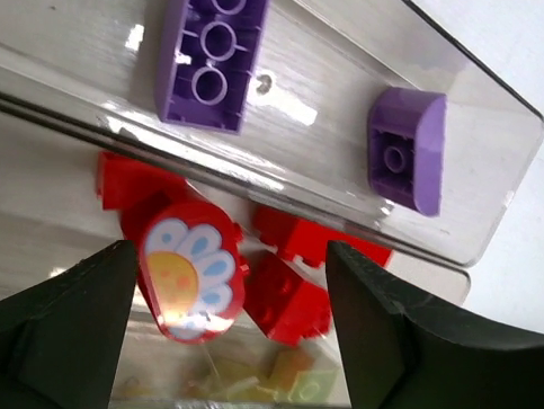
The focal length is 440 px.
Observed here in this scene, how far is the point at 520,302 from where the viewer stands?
0.389 meters

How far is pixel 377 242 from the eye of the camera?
8.54 inches

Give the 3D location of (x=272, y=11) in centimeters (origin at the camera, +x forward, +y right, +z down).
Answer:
(18.5, 0.0, -8.1)

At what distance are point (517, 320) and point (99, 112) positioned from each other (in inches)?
15.34

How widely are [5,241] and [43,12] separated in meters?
0.084

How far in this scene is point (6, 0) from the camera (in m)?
0.136

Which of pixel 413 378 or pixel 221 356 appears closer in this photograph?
pixel 413 378

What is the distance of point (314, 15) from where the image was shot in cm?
19.5

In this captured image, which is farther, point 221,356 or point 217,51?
point 221,356

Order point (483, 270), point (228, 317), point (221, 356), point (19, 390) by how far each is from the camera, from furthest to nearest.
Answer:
point (483, 270)
point (221, 356)
point (228, 317)
point (19, 390)

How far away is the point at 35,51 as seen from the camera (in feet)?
0.475

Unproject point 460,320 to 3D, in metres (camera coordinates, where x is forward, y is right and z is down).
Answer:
(0.081, 0.034, 0.021)

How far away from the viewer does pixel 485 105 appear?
27.7cm

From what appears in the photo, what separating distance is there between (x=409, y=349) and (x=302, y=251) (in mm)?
119

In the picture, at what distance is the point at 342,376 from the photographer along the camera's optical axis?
25.1 cm

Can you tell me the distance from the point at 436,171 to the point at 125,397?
0.185 m

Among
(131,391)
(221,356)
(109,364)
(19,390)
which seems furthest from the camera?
(221,356)

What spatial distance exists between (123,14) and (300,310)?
143mm

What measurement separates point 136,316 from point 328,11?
0.163 meters

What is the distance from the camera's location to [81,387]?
98mm

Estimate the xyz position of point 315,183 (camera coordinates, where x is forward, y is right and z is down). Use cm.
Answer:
(22.8, 2.2, -1.1)

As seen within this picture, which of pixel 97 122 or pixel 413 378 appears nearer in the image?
pixel 413 378

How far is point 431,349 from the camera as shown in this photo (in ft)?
0.215
